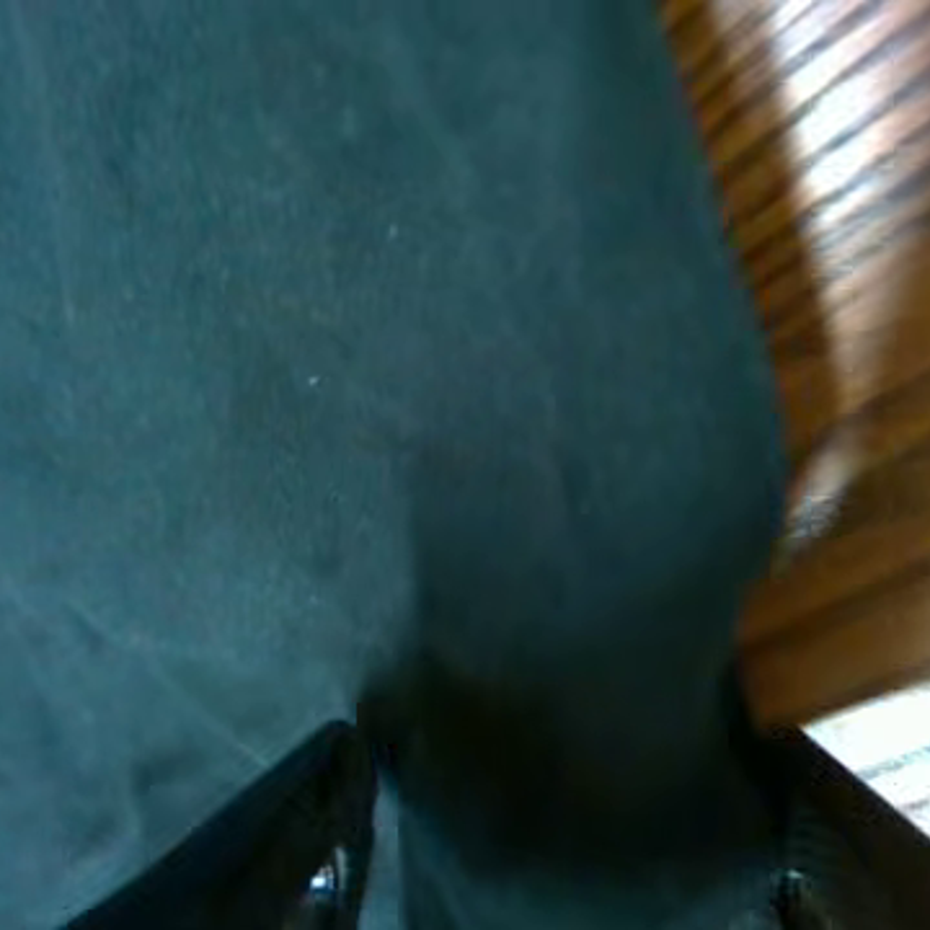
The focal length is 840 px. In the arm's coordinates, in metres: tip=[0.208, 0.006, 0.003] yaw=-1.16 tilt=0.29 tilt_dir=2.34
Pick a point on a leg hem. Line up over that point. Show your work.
Leg hem: at (590, 644)
Going straight down, the gripper lands at: (561, 748)
Error right in the image ≈ 0.002 m
Error up in the image ≈ 0.014 m
Image right, in the arm's axes = (cos(yaw), sin(yaw)) = (cos(-1.16), sin(-1.16)) = (0.399, -0.917)
Image up, in the arm's axes = (-sin(yaw), cos(yaw)) = (0.917, 0.399)
Move = error right · image right + error up · image up = 0.002 · (0.399, -0.917) + 0.014 · (0.917, 0.399) = (0.014, 0.004) m
New position = tip + move = (0.208, 0.006) + (0.014, 0.004) = (0.222, 0.010) m
Length of the move = √(0.014² + 0.004²) = 0.015 m
Lined up to begin with (within 0.02 m)? 0.015 < 0.02, so yes
